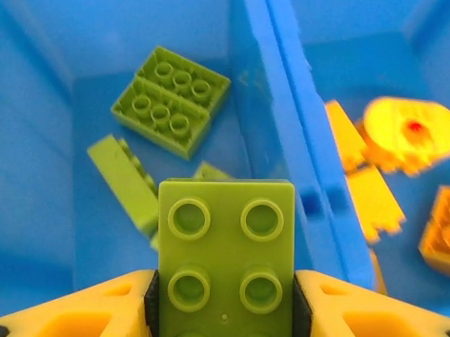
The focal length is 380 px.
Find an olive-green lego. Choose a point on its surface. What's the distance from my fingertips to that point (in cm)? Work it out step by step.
Where the fingertips would meet: at (225, 289), depth ≈ 9.4 cm
Olive-green lego: at (225, 279), depth ≈ 8.4 cm
Ahead = object depth - fingertip depth = 8.4 - 9.4 = -1.0 cm
Right of the fingertips ≈ 0.0 cm
Down from the fingertips ≈ -0.6 cm
Distance = √(ahead² + right² + down²) = √((-1.0)² + 0.0² + (-0.6)²) = 1.2 cm
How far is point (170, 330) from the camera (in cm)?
8.4
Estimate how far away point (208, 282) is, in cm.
8.2
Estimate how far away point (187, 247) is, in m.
0.084
